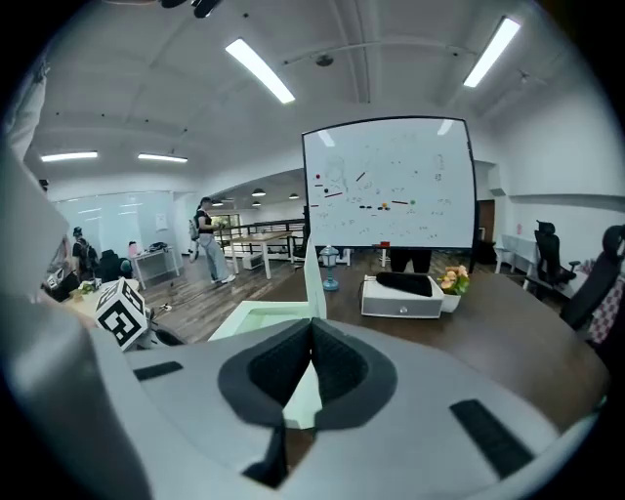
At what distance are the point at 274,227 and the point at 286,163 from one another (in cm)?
177.1

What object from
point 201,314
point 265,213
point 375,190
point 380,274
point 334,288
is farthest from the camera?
point 265,213

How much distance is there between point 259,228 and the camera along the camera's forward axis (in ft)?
13.925

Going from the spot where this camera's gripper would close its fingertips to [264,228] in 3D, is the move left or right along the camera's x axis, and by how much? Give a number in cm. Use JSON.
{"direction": "left", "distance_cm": 141.0}

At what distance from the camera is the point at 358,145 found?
0.847m

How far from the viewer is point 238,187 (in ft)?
12.373

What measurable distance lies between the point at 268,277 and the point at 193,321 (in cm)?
139.9

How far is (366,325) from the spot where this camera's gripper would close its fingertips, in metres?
0.364

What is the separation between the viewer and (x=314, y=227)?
3.613 feet

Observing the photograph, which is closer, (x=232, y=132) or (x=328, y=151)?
(x=328, y=151)

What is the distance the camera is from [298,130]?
274.3cm

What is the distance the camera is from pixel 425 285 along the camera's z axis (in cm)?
38.5

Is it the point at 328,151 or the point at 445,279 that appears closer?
the point at 445,279

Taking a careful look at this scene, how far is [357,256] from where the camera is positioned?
355.0 cm

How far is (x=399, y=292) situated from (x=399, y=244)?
60.5 centimetres

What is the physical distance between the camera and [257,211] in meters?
5.134

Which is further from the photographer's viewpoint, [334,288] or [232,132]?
[232,132]

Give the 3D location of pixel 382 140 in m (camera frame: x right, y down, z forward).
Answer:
(0.462, -0.703, 0.781)

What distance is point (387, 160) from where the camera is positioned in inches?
31.73

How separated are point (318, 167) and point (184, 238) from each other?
518.4 centimetres

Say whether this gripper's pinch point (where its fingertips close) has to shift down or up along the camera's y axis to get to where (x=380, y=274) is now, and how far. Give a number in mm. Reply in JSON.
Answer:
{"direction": "down", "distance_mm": 46}

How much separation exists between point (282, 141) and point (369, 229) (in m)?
3.228

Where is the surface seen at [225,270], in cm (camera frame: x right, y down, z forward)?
(-166.6, 45.0, 259.2)

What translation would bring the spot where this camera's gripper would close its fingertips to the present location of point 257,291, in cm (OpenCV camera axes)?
(-83.7, 63.0, 206.4)

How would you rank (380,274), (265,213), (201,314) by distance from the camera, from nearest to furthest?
(380,274), (201,314), (265,213)

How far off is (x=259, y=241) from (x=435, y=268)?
3337 mm

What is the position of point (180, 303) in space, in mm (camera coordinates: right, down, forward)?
(-2065, 874, 1781)
